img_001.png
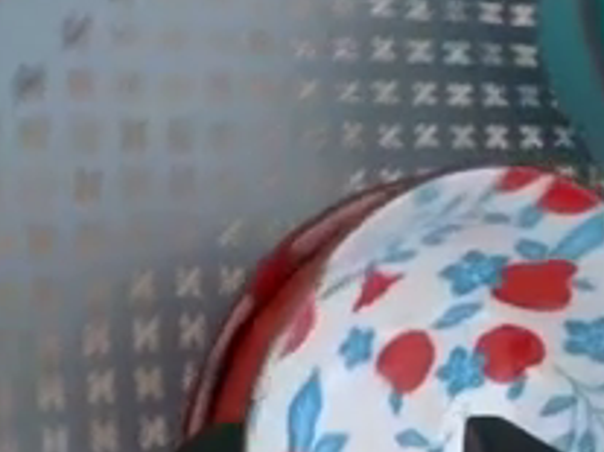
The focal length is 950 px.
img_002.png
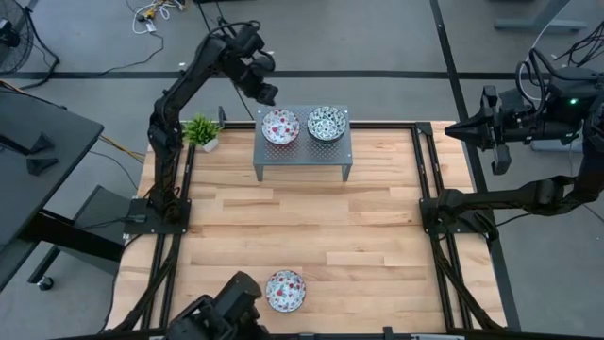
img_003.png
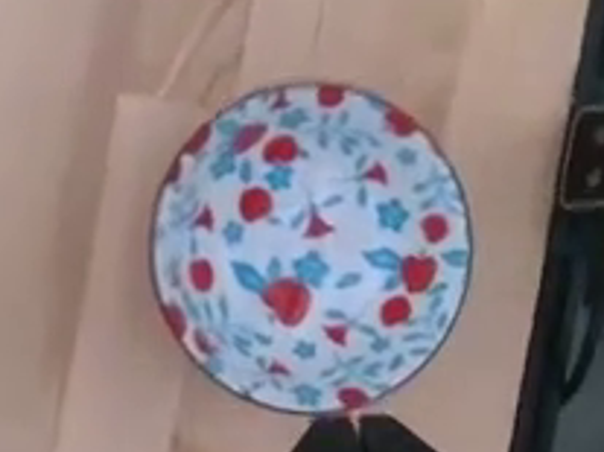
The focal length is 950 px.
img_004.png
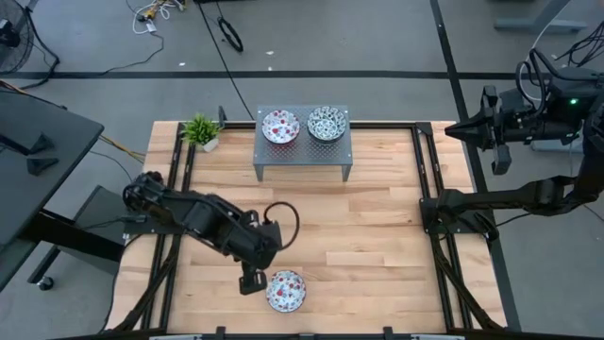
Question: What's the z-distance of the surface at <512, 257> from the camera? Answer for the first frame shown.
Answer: approx. 20.1 cm

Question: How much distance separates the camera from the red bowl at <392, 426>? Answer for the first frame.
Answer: approx. 21.4 cm

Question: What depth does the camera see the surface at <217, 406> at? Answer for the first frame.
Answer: approx. 16.0 cm

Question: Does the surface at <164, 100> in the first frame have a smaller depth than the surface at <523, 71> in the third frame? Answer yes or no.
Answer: yes

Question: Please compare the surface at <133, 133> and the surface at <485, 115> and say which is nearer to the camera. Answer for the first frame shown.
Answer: the surface at <133, 133>

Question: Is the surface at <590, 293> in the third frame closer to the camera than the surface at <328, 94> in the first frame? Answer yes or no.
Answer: no

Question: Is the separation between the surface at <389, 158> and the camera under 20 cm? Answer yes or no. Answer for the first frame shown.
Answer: no

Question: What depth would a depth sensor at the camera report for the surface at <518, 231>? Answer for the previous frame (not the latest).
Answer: approx. 42.3 cm

